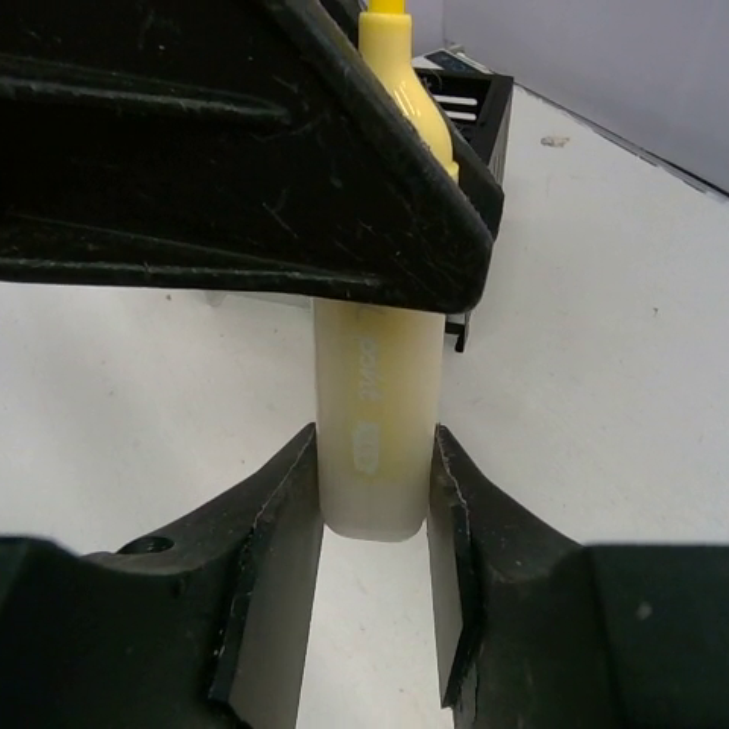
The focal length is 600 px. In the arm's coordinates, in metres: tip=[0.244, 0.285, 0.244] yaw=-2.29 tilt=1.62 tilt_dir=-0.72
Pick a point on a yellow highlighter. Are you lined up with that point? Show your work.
Yellow highlighter: pixel (372, 395)
Where the gripper would land, going straight down: (398, 686)
Error right in the picture ~ 0.002 m
Error up in the picture ~ -0.016 m (measured parallel to the ground, though from here the point appears above the landing spot)
Picture right, in the arm's axes = (cos(yaw), sin(yaw)) = (cos(-2.29), sin(-2.29)) = (-0.659, -0.752)
Picture up, in the arm's axes = (-sin(yaw), cos(yaw)) = (0.752, -0.659)
Move = error right * picture right + error up * picture up = 0.002 * (-0.659, -0.752) + (-0.016) * (0.752, -0.659) = (-0.013, 0.009) m
Goal = tip + move = (0.244, 0.285) + (-0.013, 0.009) = (0.231, 0.294) m
Distance to move = sqrt((-0.013)**2 + 0.009**2) = 0.016 m
Lined up (within 0.02 m)? 0.016 < 0.02, so yes
